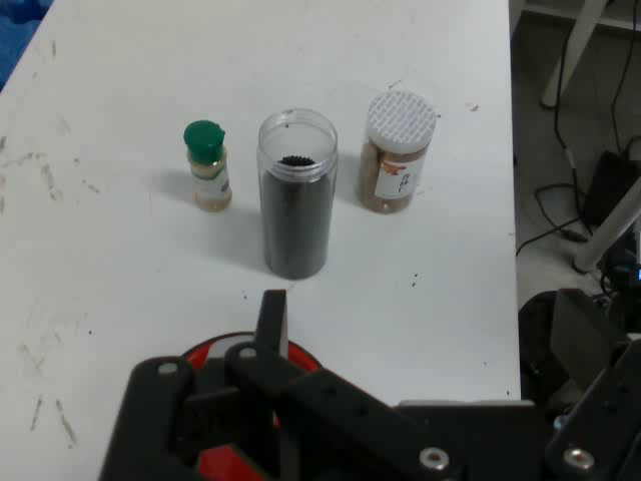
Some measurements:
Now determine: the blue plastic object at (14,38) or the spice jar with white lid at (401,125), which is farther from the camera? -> The blue plastic object
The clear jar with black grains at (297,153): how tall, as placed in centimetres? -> Approx. 17.6 centimeters
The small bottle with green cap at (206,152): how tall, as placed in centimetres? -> Approx. 10.1 centimeters
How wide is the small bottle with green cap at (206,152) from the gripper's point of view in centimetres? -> Approx. 3.4 centimeters
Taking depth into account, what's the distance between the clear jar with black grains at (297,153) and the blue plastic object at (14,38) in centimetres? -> Approx. 56.5 centimeters
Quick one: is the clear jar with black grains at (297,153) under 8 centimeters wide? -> Yes
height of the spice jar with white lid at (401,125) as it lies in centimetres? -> Approx. 11.6 centimeters
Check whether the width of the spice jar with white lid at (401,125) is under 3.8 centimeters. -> No
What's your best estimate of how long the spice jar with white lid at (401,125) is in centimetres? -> Approx. 12.8 centimeters
